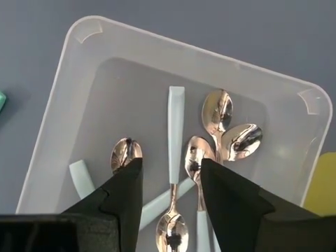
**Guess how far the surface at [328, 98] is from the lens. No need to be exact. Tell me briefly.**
Close to 6 inches.

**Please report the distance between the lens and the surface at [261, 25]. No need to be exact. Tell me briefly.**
Maybe 9 inches.

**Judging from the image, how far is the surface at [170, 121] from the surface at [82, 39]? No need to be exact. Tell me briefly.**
Somewhere around 4 inches.

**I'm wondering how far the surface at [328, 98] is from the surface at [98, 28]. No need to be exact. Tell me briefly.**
Roughly 6 inches.

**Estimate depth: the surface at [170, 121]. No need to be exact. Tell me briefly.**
It's 8 inches away.

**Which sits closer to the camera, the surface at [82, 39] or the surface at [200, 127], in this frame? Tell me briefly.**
The surface at [82, 39], I think.

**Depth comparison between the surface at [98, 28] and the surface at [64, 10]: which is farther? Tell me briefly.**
The surface at [64, 10] is more distant.

